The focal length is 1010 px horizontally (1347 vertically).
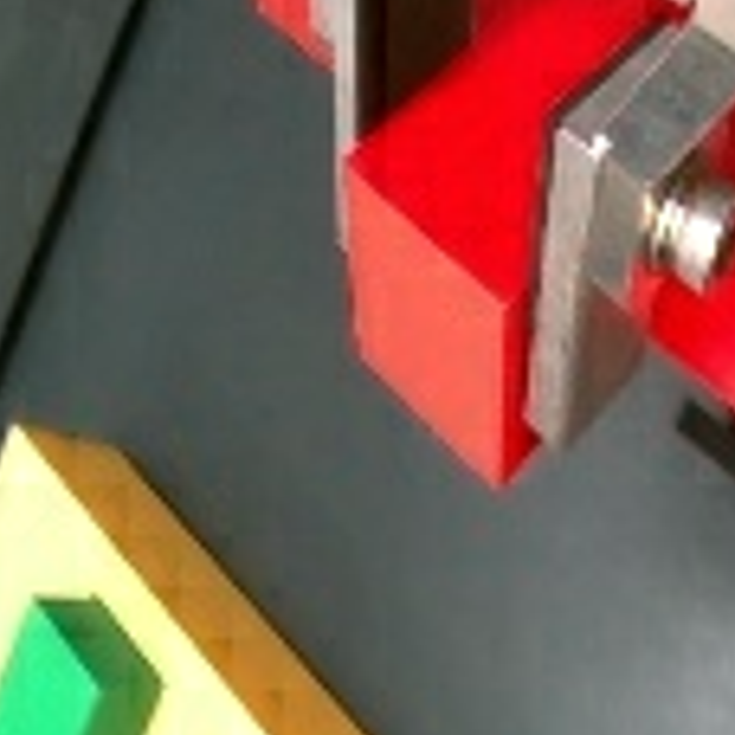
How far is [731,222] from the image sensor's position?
0.122 meters

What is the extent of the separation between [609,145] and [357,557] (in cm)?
23.6

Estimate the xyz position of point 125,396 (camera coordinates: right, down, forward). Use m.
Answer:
(-0.096, 0.009, 0.409)

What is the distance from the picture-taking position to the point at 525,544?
0.313 meters

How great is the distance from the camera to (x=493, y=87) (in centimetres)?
16.0

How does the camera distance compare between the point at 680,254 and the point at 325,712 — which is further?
the point at 325,712

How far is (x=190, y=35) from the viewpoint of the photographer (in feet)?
1.367

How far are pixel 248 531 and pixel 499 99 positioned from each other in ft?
0.763

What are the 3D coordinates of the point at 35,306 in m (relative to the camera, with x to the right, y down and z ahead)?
(-0.141, -0.019, 0.443)

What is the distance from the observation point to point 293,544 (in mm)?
358

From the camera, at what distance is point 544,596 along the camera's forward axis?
307 mm

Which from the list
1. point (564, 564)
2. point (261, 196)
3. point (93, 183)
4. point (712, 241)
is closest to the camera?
point (712, 241)

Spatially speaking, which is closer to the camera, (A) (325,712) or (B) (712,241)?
(B) (712,241)

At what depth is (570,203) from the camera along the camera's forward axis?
125mm

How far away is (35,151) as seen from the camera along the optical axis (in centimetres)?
42.7

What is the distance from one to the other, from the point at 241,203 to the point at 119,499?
3.77 inches

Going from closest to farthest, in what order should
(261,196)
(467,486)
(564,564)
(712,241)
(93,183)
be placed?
(712,241) < (564,564) < (467,486) < (261,196) < (93,183)

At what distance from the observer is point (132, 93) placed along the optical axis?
0.429 meters

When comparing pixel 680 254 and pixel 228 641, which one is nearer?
pixel 680 254

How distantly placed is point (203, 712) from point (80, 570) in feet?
0.204

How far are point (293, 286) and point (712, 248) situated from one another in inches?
10.30

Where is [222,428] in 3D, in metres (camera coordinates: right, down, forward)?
(-0.054, 0.018, 0.381)

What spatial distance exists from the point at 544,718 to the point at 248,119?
20.3 cm
